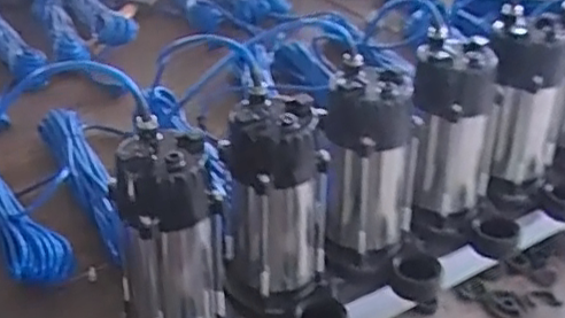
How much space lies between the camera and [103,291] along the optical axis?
32.86 inches

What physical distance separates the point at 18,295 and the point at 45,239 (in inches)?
2.89

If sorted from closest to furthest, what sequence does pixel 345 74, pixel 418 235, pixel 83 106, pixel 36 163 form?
pixel 345 74, pixel 418 235, pixel 36 163, pixel 83 106

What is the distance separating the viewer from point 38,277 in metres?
0.823

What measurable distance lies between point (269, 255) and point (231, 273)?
0.081 m

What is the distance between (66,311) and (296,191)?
314 millimetres

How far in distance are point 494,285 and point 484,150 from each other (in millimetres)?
1124

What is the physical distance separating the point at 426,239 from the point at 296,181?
0.244 meters

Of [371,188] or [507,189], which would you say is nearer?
[371,188]

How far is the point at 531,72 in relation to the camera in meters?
0.873

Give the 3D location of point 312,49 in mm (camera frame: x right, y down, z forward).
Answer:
(50, -182, 1229)

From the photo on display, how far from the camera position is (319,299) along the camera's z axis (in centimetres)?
77.4

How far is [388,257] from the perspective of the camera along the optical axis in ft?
2.731

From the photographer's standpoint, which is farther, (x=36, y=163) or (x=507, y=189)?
(x=36, y=163)

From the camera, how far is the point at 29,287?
0.825m

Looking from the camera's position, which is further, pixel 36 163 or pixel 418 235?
pixel 36 163

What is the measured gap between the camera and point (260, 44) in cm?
126.2

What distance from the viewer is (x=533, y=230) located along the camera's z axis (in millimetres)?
970

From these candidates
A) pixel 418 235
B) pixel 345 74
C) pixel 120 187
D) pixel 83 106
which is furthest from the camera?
pixel 83 106

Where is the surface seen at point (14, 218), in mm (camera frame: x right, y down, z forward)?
(-322, 72, 857)

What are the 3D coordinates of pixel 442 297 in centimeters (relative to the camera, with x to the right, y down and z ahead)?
(39.2, 34.2, 186.3)

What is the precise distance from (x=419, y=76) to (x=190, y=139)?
1.031 feet

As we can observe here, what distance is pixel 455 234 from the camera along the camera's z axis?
889 millimetres
